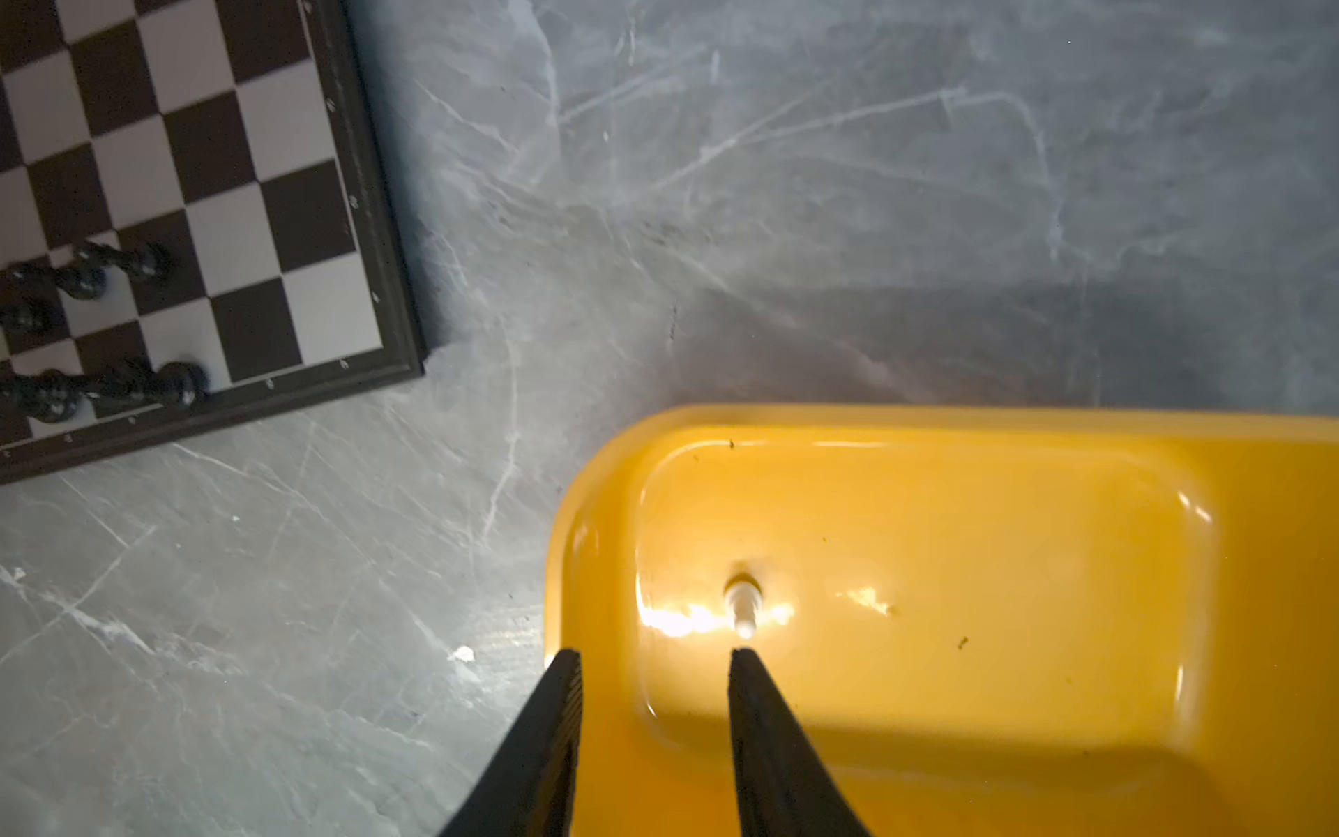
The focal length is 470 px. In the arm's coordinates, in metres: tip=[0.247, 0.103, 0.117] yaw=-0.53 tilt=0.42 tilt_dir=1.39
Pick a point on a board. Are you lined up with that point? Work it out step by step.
Board: at (188, 132)
Where the gripper would land: (686, 514)
Error right in the picture ~ -0.202 m
Error up in the picture ~ 0.148 m
Picture right, in the arm's axes = (cos(yaw), sin(yaw)) = (cos(-0.53), sin(-0.53)) = (0.863, -0.506)
Picture up, in the arm's axes = (-sin(yaw), cos(yaw)) = (0.506, 0.863)
Move = error right * picture right + error up * picture up = -0.202 * (0.863, -0.506) + 0.148 * (0.506, 0.863) = (-0.099, 0.230) m
Goal = tip + move = (0.247, 0.103) + (-0.099, 0.230) = (0.148, 0.333) m
Distance to move = sqrt((-0.099)**2 + 0.230**2) = 0.250 m
Lined up (within 0.02 m)? 0.250 >= 0.02, so no
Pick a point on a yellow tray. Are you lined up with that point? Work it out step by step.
Yellow tray: at (1048, 637)
Where the gripper would land: (686, 514)
Error right in the picture ~ 0.140 m
Error up in the picture ~ -0.042 m
Picture right, in the arm's axes = (cos(yaw), sin(yaw)) = (cos(-0.53), sin(-0.53)) = (0.863, -0.506)
Picture up, in the arm's axes = (-sin(yaw), cos(yaw)) = (0.506, 0.863)
Move = error right * picture right + error up * picture up = 0.140 * (0.863, -0.506) + (-0.042) * (0.506, 0.863) = (0.100, -0.107) m
Goal = tip + move = (0.247, 0.103) + (0.100, -0.107) = (0.347, -0.004) m
Distance to move = sqrt(0.100**2 + (-0.107)**2) = 0.146 m
Lined up (within 0.02 m)? 0.146 >= 0.02, so no
